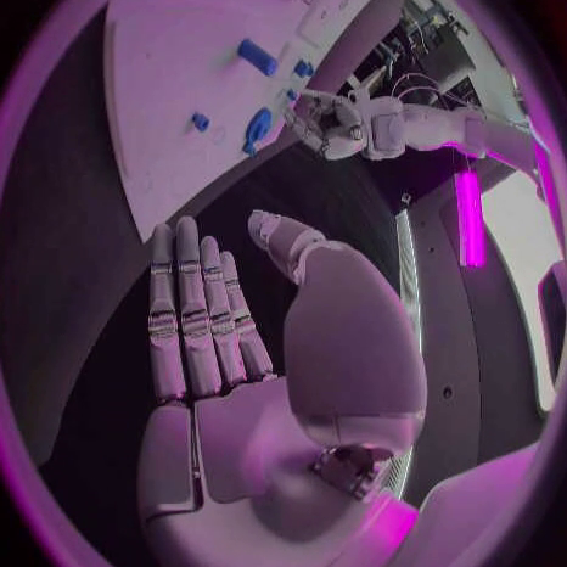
Input: What's the straight distance from point [254, 127] over to point [223, 125]? In inches, please. Roughly is fine.
Output: 3
Input: Where along the depth axis is point [230, 144], counting from the camera? In inches, please. Roughly is fine.
Output: 9
Input: the depth at point [186, 114]? In inches, please. Roughly is fine.
Output: 4
Input: Which one's nearer, point [198, 173] or point [151, 147]?
Output: point [151, 147]
Input: What's the depth of point [254, 127] in this frame? In inches, please. Roughly is fine.
Output: 9
Input: Find the real distance, not the image one, between point [230, 144] and point [186, 114]. In inches, please. Roughly is fine.
Output: 5
